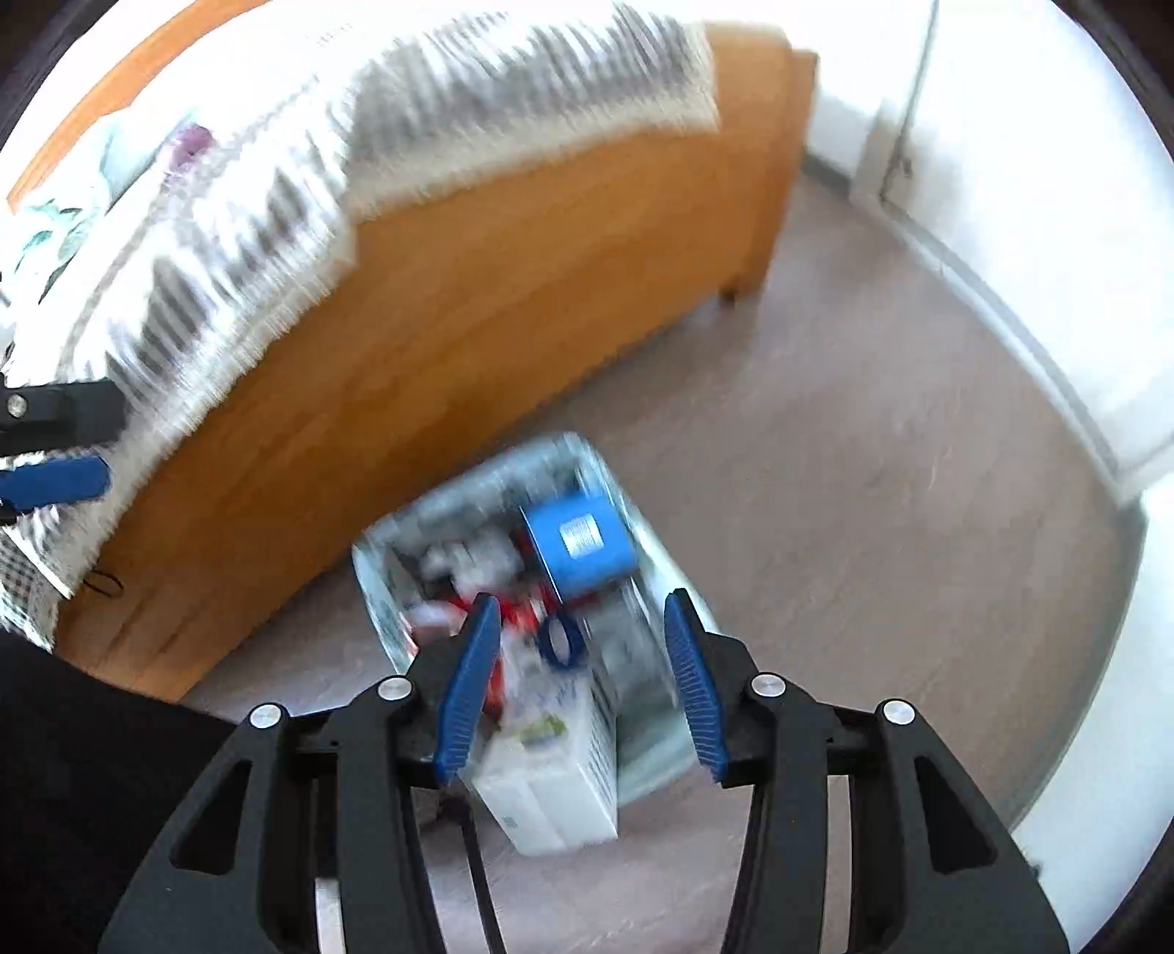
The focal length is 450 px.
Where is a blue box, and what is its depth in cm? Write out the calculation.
Pixel: (580, 538)
Opposite edges: (563, 497), (600, 586)
Size in pixels = sqrt((600 - 563)**2 + (586 - 497)**2) = 96 px
Real size ~ 6.6 cm
Distance from the camera = focal length * real size / size in pixels = 450 * 6.6 / 96 = 30.9 cm
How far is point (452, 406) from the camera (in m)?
0.427
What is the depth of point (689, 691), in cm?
9.0
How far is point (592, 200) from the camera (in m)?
0.317
